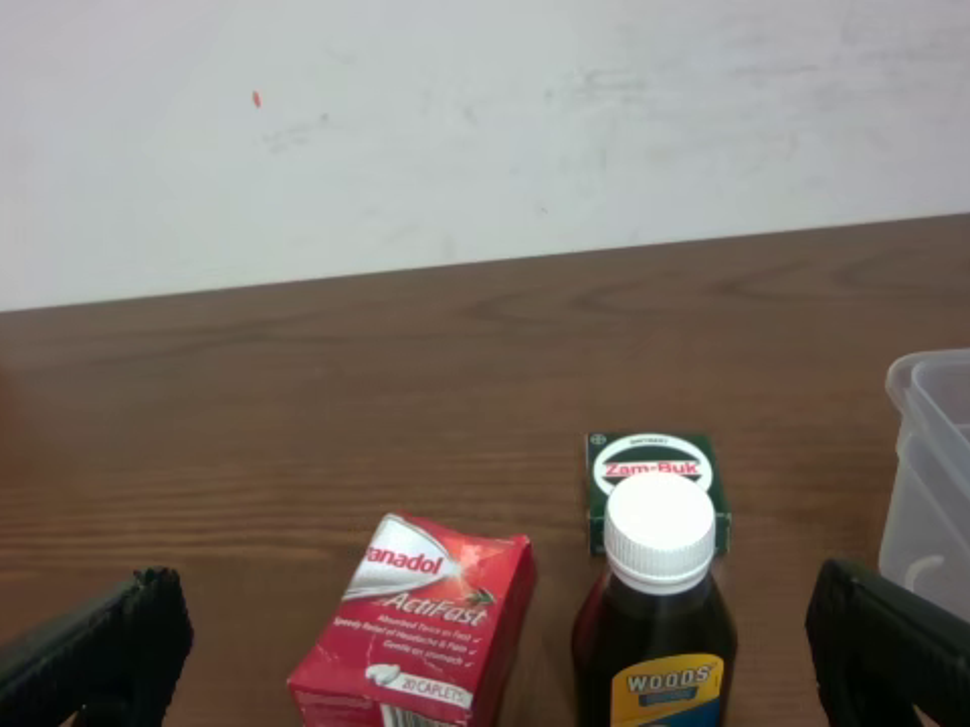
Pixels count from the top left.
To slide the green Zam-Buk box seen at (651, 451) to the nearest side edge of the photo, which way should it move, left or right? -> Right
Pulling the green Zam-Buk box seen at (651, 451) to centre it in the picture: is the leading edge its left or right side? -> Left
